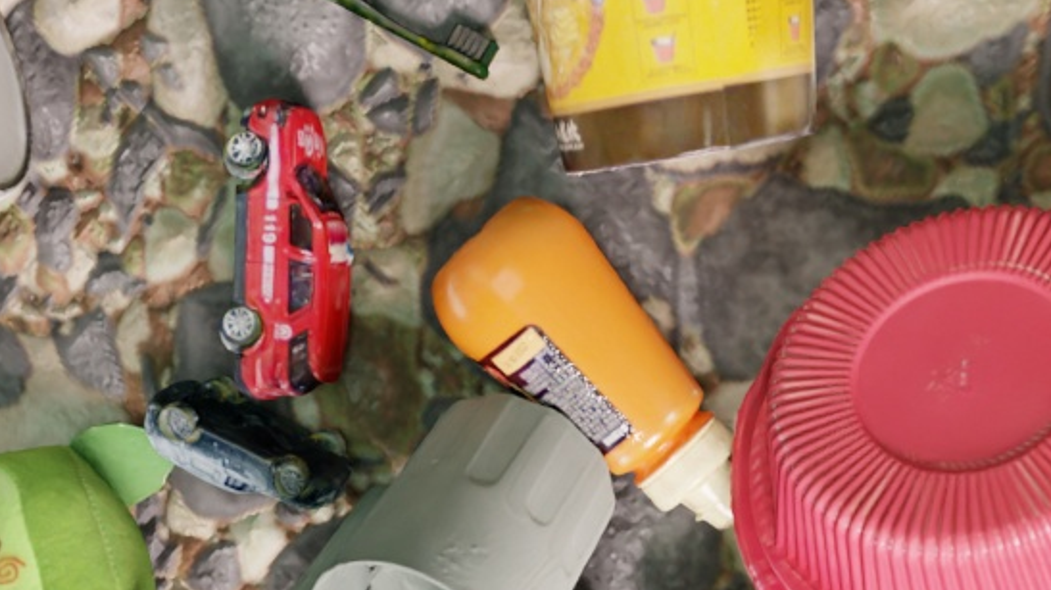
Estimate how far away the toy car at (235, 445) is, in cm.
73.7
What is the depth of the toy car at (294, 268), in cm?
71.5
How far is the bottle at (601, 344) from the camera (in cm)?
68.3
